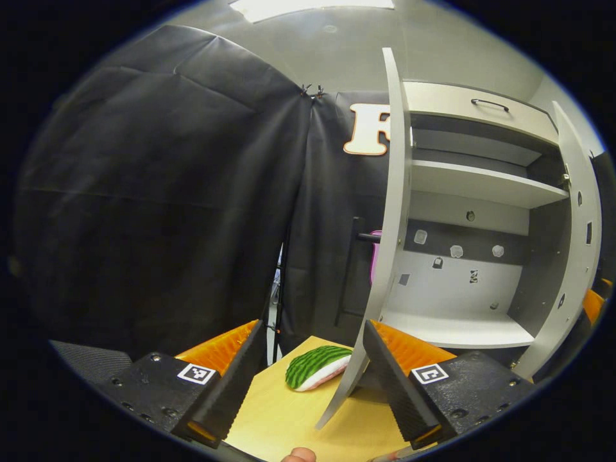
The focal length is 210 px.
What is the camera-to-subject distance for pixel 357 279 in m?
0.74

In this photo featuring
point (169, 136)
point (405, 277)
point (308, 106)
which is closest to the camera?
point (169, 136)

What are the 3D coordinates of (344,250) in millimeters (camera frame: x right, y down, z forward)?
(141, 85, 769)

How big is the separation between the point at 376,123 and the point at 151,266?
959 millimetres

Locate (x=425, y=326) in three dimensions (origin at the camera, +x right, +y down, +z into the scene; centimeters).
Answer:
(29.4, 27.4, 40.1)

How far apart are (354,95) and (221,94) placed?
0.74m

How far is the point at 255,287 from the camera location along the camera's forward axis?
2.042 feet

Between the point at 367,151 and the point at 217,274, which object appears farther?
the point at 367,151

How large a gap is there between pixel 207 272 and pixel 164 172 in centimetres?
28.6

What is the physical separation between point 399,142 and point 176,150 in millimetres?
450

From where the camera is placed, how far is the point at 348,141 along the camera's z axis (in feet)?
2.61

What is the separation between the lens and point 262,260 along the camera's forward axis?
2.111 feet

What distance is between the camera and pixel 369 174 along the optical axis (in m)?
0.75

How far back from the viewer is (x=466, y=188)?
0.43 m

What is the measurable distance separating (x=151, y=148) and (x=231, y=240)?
340 millimetres

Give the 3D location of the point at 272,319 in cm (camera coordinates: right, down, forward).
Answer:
(-15.5, 42.8, 79.6)

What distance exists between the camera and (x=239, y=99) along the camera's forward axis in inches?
19.28

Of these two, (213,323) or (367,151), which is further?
(367,151)

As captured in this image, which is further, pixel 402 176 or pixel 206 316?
pixel 206 316

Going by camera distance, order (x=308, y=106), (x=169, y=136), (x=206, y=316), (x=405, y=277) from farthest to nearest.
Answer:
(x=308, y=106) → (x=405, y=277) → (x=206, y=316) → (x=169, y=136)

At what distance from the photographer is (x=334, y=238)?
2.563ft

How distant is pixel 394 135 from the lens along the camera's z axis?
5.96 inches

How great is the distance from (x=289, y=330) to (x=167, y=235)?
657 mm
